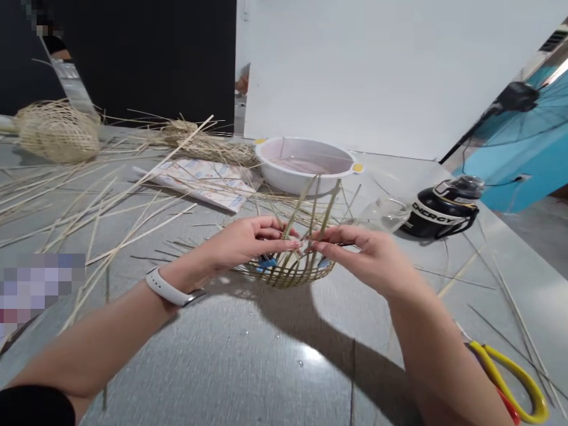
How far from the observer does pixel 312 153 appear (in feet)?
2.339

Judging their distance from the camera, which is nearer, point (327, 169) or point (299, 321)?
point (299, 321)

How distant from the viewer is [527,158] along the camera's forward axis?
79.13 inches

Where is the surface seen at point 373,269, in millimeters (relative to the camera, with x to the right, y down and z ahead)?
(87, 73, 233)

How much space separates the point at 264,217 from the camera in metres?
0.301

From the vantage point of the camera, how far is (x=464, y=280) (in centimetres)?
49.9

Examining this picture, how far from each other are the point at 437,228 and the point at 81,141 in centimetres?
89.8

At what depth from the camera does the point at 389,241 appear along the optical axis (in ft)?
0.805

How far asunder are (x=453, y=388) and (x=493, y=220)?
26.82 inches

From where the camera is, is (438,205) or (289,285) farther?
(438,205)

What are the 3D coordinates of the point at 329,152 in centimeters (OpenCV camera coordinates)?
(12.8, -22.7, 68.2)

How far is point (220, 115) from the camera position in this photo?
2.499 ft

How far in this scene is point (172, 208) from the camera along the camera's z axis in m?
0.517

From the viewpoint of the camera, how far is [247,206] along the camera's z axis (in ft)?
1.811

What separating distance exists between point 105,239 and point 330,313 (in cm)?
43.5

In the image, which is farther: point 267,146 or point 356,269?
point 267,146

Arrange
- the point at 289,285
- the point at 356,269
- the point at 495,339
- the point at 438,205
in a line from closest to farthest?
the point at 356,269 → the point at 289,285 → the point at 495,339 → the point at 438,205

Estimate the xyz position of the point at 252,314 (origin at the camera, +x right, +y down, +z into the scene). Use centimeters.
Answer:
(-4.9, 20.5, 35.2)

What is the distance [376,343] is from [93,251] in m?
0.503

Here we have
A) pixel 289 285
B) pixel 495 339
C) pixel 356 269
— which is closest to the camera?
pixel 356 269

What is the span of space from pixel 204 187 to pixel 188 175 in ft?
0.267

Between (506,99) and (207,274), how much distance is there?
2.242 meters

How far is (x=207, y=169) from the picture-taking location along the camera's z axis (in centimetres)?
66.5
